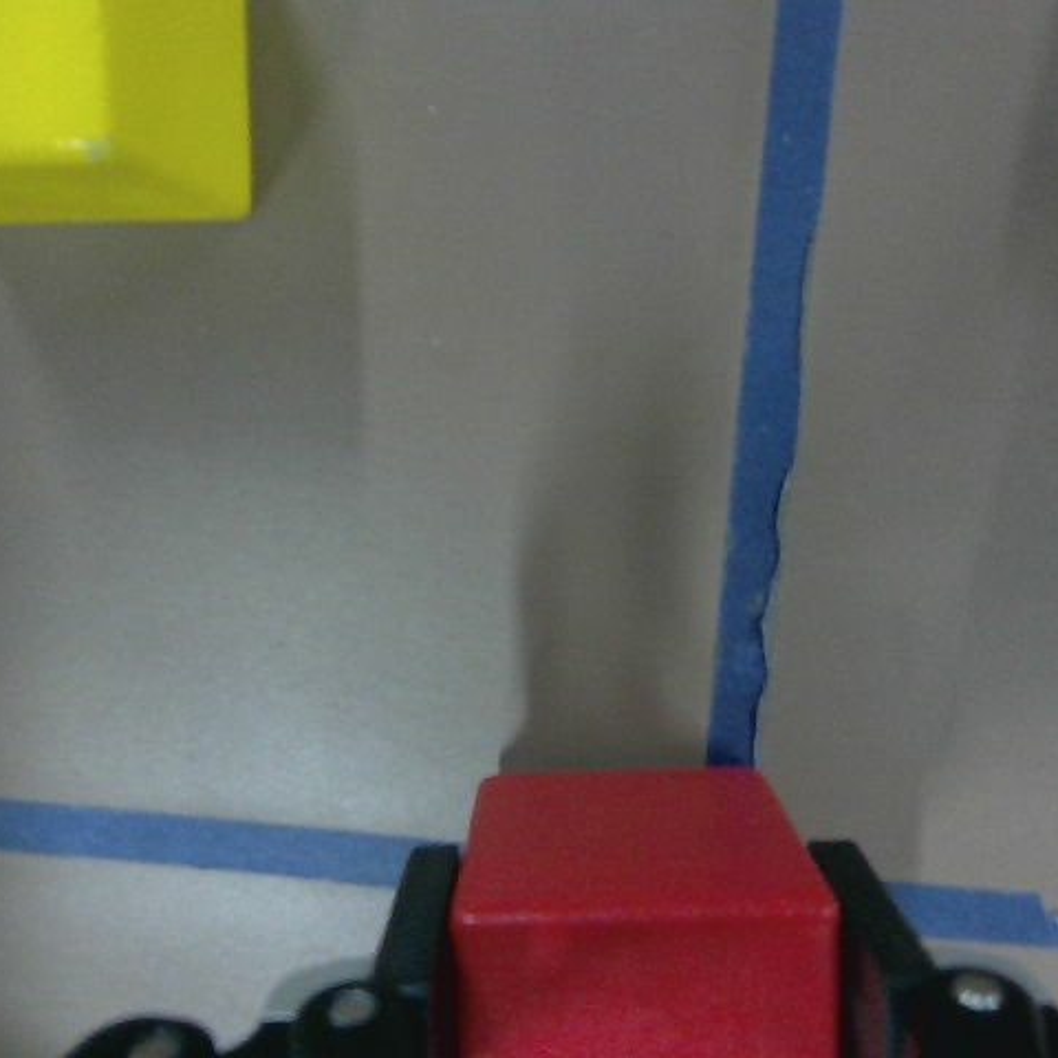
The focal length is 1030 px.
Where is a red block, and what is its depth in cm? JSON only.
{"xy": [646, 913], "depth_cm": 12.9}
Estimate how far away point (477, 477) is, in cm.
17.2
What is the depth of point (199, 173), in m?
0.144
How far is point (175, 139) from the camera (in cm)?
13.7
